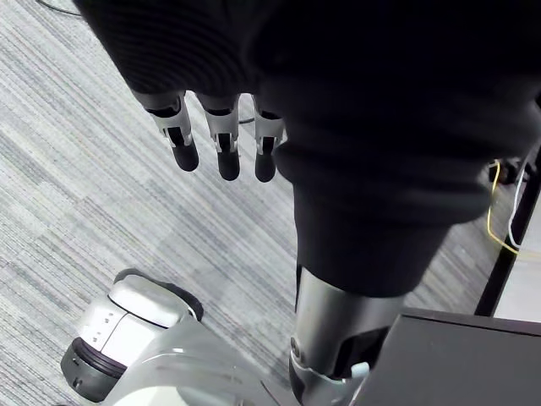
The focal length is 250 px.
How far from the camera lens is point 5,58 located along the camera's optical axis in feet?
1.648

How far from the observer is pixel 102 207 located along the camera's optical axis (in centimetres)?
52.8

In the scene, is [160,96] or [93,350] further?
[93,350]

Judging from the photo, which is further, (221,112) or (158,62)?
(221,112)

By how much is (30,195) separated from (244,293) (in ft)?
1.535

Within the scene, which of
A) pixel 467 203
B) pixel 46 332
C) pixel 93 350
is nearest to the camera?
pixel 467 203

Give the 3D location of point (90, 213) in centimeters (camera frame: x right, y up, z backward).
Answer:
(-37.7, -0.7, -52.0)

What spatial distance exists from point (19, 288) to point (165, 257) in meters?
0.251

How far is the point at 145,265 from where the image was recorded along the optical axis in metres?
0.540

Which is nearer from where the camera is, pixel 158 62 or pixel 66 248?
pixel 158 62

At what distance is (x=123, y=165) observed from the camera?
0.552 m

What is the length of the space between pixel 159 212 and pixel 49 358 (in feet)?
1.070

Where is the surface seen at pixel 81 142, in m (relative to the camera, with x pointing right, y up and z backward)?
(-0.403, 0.140, -0.530)

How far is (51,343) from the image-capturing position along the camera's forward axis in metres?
0.473

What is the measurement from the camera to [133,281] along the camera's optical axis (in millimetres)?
270

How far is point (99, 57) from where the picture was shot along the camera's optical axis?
564 millimetres

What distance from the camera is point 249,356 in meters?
0.588

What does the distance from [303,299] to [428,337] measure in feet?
1.251

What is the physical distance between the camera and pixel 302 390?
0.085 meters

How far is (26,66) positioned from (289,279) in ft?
2.385

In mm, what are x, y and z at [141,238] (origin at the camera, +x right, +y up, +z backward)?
(-287, -61, -544)

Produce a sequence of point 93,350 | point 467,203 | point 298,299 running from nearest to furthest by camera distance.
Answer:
1. point 467,203
2. point 298,299
3. point 93,350

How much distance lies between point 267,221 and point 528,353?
49.6 cm
